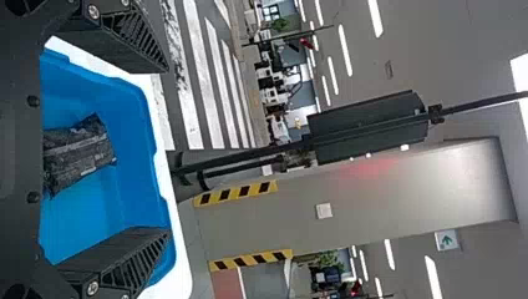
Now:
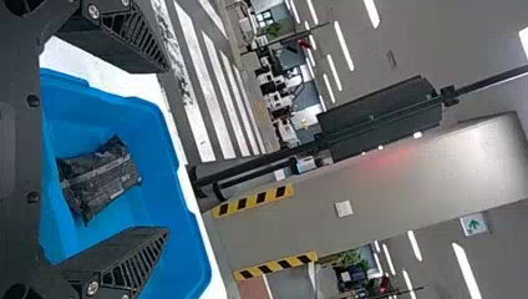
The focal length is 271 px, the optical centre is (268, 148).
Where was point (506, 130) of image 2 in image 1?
[487, 154]
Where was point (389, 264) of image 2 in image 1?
[363, 270]
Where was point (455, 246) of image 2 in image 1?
[427, 259]
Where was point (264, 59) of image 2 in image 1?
[265, 53]
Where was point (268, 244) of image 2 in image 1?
[245, 238]
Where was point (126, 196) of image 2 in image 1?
[98, 174]
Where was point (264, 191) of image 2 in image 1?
[248, 185]
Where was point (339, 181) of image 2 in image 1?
[322, 183]
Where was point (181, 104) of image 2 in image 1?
[175, 88]
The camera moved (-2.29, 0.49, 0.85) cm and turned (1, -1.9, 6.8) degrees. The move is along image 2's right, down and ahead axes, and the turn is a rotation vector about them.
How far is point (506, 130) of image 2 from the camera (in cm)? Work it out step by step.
Match in image 1: (487, 154)
Lens distortion: small
With the camera's turn undone = (487, 154) rotated by (-1, 1.9, -6.8) degrees = (502, 132)
Parallax in x = 502 - 506 = -4 px, too small to triangulate
Depth by eye ≈ 217.4 cm
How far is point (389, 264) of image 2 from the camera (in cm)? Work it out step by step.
Match in image 1: (363, 270)
Lens distortion: small
With the camera's turn undone = (363, 270) rotated by (-1, 1.9, -6.8) degrees = (388, 264)
Parallax in x = 388 - 389 = -1 px, too small to triangulate
Depth by eye ≈ 830.8 cm
